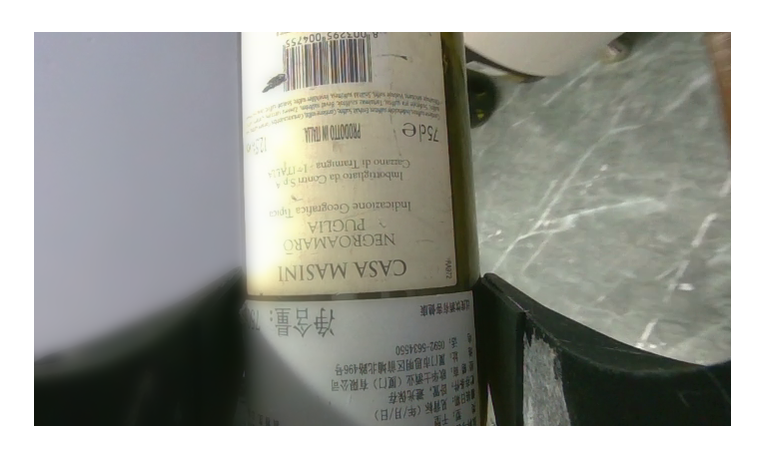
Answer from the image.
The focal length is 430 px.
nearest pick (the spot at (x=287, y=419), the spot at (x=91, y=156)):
The spot at (x=287, y=419)
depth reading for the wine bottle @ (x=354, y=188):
0.102 m
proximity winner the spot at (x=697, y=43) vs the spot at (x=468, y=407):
The spot at (x=468, y=407)
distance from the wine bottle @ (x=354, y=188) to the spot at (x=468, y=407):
0.062 m
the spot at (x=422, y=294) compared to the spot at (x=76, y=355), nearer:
The spot at (x=76, y=355)
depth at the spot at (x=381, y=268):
0.101 m
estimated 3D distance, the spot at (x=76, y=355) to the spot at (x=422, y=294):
0.069 m
